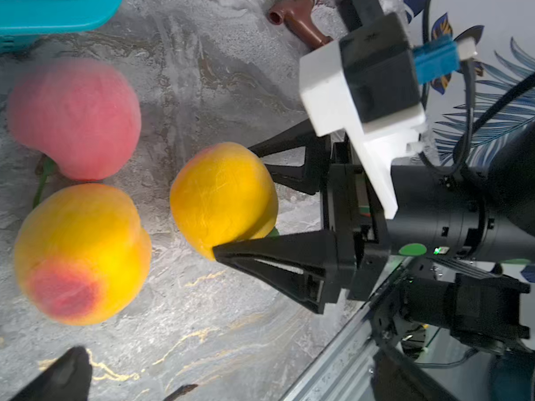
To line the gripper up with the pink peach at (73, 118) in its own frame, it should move 4 in to the left and 2 in up.
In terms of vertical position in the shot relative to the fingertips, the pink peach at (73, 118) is further up.
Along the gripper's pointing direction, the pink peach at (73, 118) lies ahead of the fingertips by 4 in.
